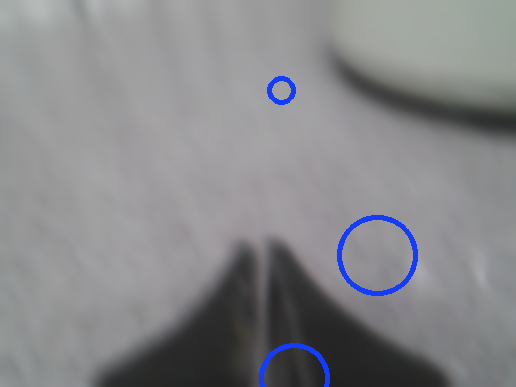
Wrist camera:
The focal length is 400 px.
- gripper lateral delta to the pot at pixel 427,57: Right: 9 cm.
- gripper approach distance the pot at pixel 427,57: 13 cm.
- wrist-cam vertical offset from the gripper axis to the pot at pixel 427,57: Up: 6 cm.
